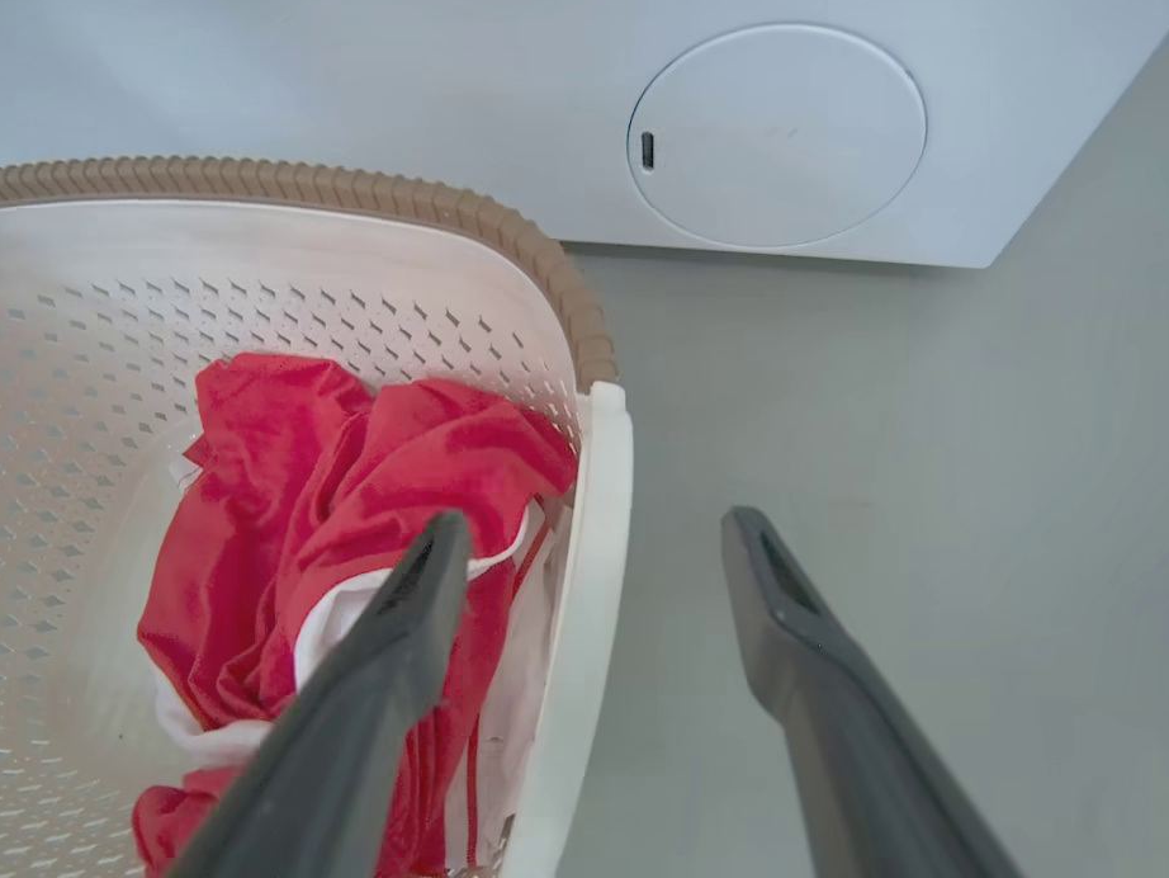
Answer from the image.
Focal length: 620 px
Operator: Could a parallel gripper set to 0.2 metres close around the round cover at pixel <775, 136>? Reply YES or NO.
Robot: YES.
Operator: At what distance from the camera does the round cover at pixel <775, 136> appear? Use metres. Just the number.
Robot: 0.227
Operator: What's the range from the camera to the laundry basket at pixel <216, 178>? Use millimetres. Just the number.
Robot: 187
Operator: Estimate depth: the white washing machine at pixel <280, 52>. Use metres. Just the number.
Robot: 0.228
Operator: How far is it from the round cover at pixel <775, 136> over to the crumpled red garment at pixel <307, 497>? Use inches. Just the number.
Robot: 8.7
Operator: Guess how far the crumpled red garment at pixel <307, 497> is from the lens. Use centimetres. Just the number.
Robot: 23.6
